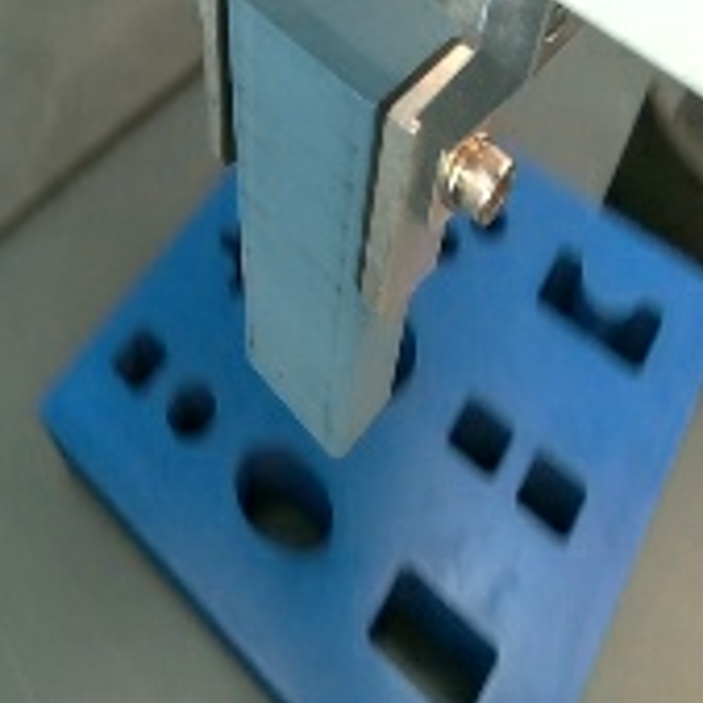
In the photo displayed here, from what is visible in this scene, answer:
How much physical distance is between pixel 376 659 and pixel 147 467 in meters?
0.108

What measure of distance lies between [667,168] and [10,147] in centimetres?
36.6

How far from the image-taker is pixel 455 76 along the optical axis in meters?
0.114

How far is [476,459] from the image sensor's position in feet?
1.033

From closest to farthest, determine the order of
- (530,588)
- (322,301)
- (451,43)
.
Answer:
(451,43)
(322,301)
(530,588)

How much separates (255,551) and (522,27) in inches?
7.58

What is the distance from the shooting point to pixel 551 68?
1.467 ft

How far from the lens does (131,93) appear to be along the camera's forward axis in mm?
408

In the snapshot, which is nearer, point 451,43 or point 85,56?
point 451,43

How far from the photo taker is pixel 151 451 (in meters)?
0.271

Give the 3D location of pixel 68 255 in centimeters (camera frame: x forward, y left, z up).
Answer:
(37.0, 16.8, 4.3)

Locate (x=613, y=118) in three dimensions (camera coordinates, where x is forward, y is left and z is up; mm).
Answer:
(429, -164, 111)

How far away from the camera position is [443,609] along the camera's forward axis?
260 mm

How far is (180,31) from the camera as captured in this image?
1.388 feet

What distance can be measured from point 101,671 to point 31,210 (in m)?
0.218

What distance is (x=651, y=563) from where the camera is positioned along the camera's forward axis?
31.3 centimetres

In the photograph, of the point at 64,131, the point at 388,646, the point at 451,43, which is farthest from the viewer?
the point at 64,131

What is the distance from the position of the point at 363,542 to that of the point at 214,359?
3.57 inches

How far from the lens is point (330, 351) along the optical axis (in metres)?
0.168

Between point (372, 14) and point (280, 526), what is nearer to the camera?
point (372, 14)

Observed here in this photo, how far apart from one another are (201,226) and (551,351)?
0.171 m

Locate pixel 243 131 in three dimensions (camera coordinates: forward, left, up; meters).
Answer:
(0.147, 0.025, 0.038)

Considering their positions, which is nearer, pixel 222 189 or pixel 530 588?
pixel 530 588
